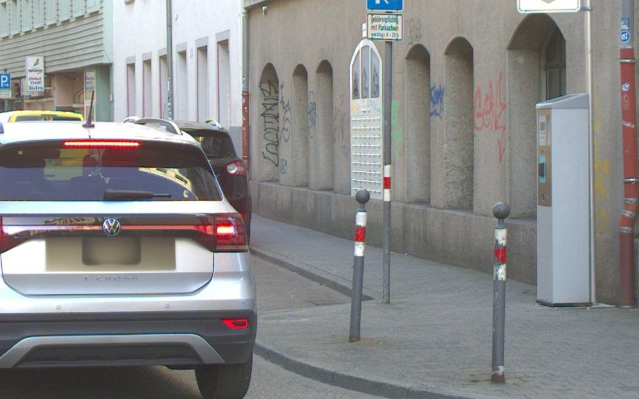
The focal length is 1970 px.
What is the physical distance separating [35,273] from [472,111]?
1168cm

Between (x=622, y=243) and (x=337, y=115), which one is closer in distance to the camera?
(x=622, y=243)

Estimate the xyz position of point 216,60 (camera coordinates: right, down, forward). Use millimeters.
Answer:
(-1973, -2655, 37791)

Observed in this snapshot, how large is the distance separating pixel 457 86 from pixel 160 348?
11.7 metres

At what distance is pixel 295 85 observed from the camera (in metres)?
32.2

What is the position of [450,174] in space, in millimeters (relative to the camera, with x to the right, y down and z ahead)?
(1423, -274, 21526)

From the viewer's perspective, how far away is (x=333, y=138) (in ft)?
91.5

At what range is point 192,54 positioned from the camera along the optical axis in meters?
40.2

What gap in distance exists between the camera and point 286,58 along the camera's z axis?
103 ft

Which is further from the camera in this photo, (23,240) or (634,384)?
(634,384)

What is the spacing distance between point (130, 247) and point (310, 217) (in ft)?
63.7

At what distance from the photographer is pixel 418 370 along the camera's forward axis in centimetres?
1198

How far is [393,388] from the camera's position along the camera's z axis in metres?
11.6

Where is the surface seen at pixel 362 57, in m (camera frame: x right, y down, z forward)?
(0.56, -1.86, 25.85)

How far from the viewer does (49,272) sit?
32.4 ft

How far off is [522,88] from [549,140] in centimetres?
55

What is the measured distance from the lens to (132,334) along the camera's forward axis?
9917mm

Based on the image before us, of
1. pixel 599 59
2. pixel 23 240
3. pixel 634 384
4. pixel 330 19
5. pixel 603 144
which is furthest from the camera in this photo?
pixel 330 19

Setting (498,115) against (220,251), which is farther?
(498,115)

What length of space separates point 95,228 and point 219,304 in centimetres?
74

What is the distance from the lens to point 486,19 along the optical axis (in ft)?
66.0

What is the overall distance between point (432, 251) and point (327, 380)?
10.1 m

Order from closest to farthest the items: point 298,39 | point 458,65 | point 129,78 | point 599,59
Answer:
point 599,59, point 458,65, point 298,39, point 129,78
